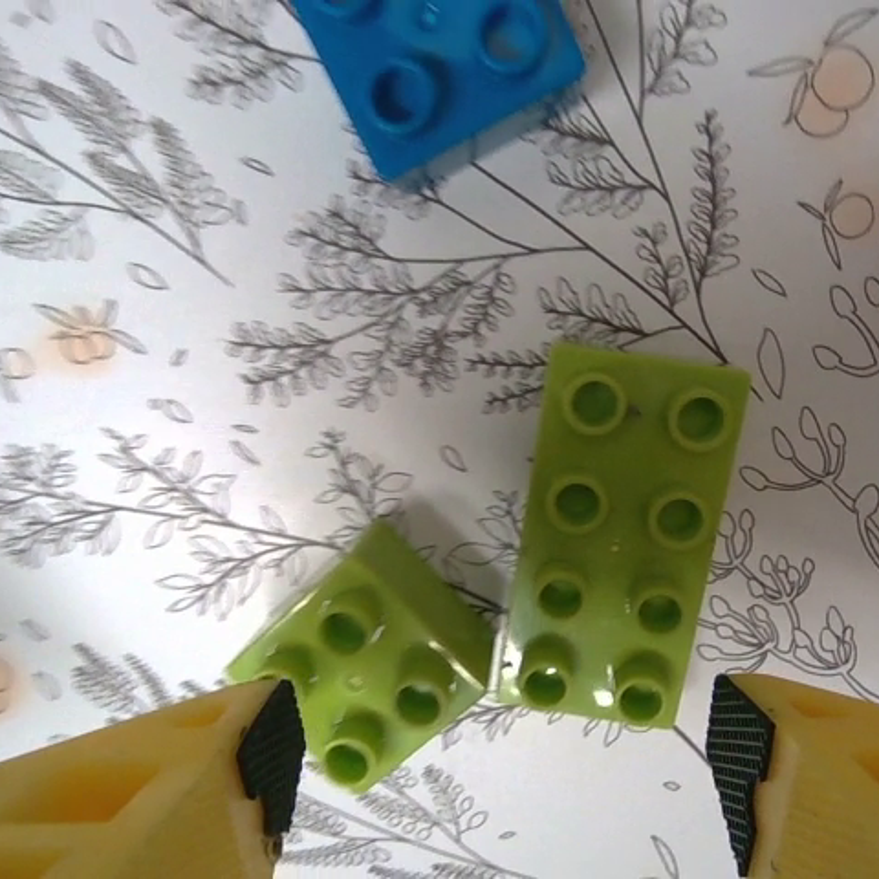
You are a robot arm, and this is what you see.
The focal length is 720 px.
(1) Turning the photo upside down by spinning it 180 degrees, on which side would the oblong green brick @ (630, 531) appear, right or left? Format: JSON
Solution: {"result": "left"}
(2) Suppose a toss meant for the oblong green brick @ (630, 531) hit the blue brick @ (440, 63) instead. Did it go wide to the left or right of the target, as seen by the camera? Format: JSON
Solution: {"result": "left"}
